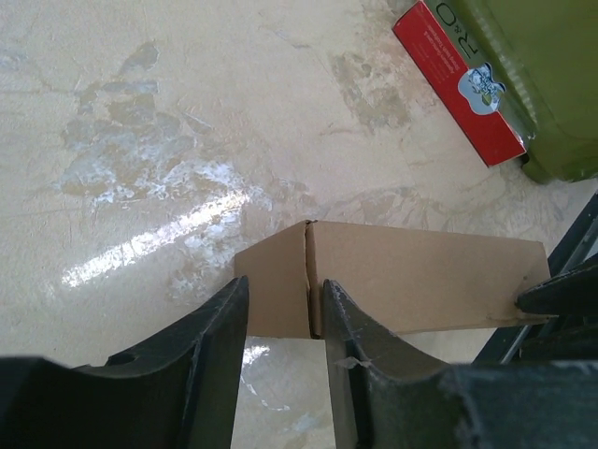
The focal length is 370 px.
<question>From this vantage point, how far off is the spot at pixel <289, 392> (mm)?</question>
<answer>approx. 231 mm</answer>
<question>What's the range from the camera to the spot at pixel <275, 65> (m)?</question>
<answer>approx. 0.288 m</answer>
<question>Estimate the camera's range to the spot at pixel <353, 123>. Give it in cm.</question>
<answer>approx. 31.6 cm</answer>
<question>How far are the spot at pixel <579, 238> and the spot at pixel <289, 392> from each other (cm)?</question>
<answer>approx. 44.6 cm</answer>
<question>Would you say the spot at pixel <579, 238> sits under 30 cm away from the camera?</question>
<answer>no</answer>
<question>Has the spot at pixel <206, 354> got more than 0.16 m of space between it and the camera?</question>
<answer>no</answer>
